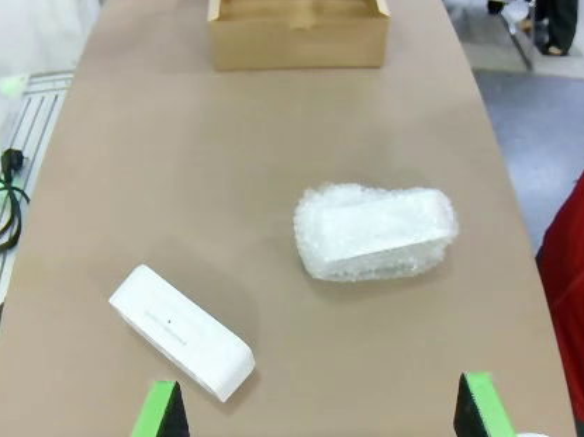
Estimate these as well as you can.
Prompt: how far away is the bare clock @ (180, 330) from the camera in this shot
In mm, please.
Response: Depth: 417 millimeters.

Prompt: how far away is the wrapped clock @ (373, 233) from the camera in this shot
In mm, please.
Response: Depth: 460 millimeters.

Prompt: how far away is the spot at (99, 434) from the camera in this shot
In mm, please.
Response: Depth: 431 millimeters.

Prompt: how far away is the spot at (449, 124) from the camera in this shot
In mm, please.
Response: Depth: 652 millimeters.

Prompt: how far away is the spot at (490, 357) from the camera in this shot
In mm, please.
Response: Depth: 472 millimeters.

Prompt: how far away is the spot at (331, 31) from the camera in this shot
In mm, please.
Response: Depth: 658 millimeters.

